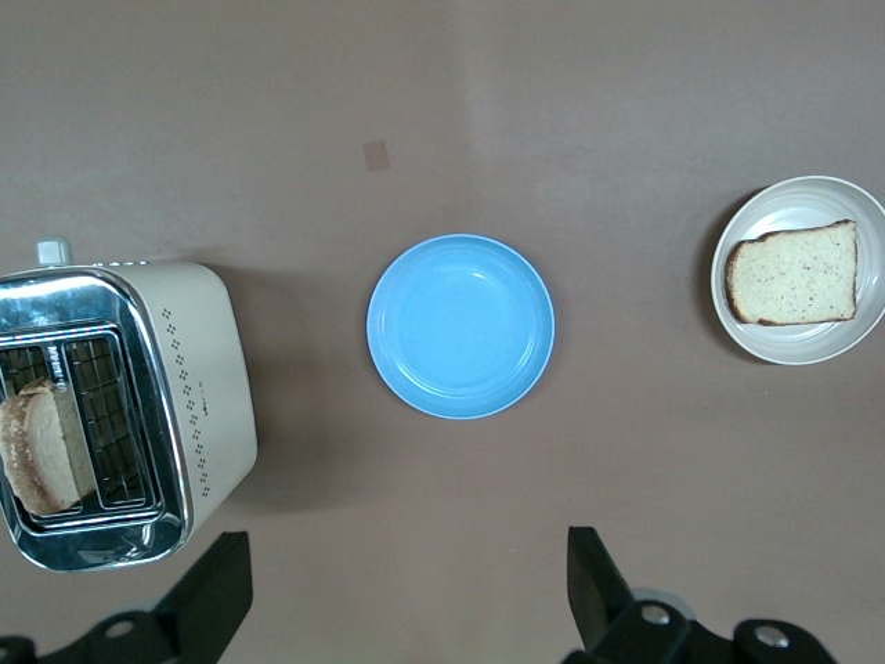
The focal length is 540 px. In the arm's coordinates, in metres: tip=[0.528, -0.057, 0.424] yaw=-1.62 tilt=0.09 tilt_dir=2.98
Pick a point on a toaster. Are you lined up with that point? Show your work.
Toaster: at (201, 374)
Going straight down, the gripper lands at: (441, 325)
Gap right in the image ~ -0.214 m
Gap up in the image ~ -0.022 m
Image right, in the arm's axes = (cos(yaw), sin(yaw)) = (cos(-1.62), sin(-1.62)) = (-0.049, -0.999)
Image up, in the arm's axes = (-sin(yaw), cos(yaw)) = (0.999, -0.049)
Move = gap right * image right + gap up * image up = -0.214 * (-0.049, -0.999) + (-0.022) * (0.999, -0.049) = (-0.011, 0.215) m
New position = tip + move = (0.528, -0.057) + (-0.011, 0.215) = (0.517, 0.158) m
Length of the move = sqrt((-0.011)**2 + 0.215**2) = 0.215 m
Lined up (within 0.02 m)? 0.215 >= 0.02, so no
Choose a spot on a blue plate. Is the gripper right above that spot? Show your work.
Blue plate: at (461, 325)
Going straight down, the gripper lands at: (441, 325)
Gap right in the image ~ 0.022 m
Gap up in the image ~ 0.000 m
Image right, in the arm's axes = (cos(yaw), sin(yaw)) = (cos(-1.62), sin(-1.62)) = (-0.049, -0.999)
Image up, in the arm's axes = (-sin(yaw), cos(yaw)) = (0.999, -0.049)
Move = gap right * image right + gap up * image up = 0.022 * (-0.049, -0.999) + 0.000 * (0.999, -0.049) = (-0.001, -0.022) m
New position = tip + move = (0.528, -0.057) + (-0.001, -0.022) = (0.527, -0.079) m
Length of the move = sqrt((-0.001)**2 + (-0.022)**2) = 0.022 m
Lined up (within 0.02 m)? 0.022 >= 0.02, so no
